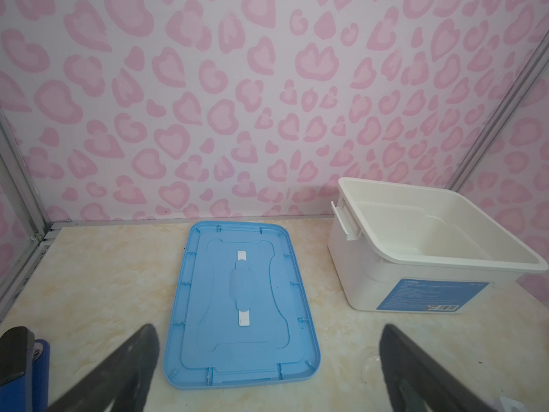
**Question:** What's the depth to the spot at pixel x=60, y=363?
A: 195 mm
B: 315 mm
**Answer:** B: 315 mm

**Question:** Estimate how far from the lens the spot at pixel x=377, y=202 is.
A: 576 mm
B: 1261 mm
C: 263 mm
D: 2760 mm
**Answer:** A: 576 mm

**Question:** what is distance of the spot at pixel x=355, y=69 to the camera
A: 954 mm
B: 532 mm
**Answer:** B: 532 mm

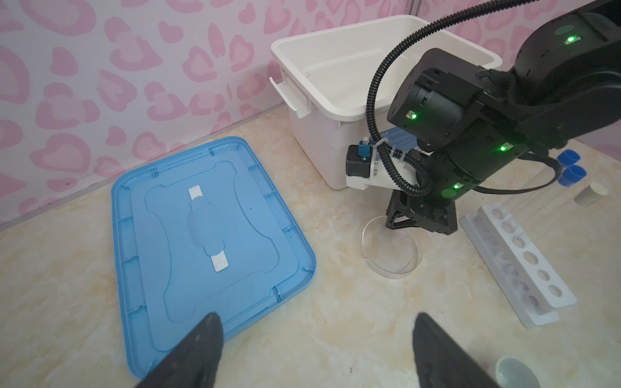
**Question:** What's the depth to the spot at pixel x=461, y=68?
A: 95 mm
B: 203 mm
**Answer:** B: 203 mm

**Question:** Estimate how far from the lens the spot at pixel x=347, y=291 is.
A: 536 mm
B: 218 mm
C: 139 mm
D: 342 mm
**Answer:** D: 342 mm

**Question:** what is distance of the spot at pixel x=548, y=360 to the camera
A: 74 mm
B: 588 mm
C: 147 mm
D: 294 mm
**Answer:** D: 294 mm

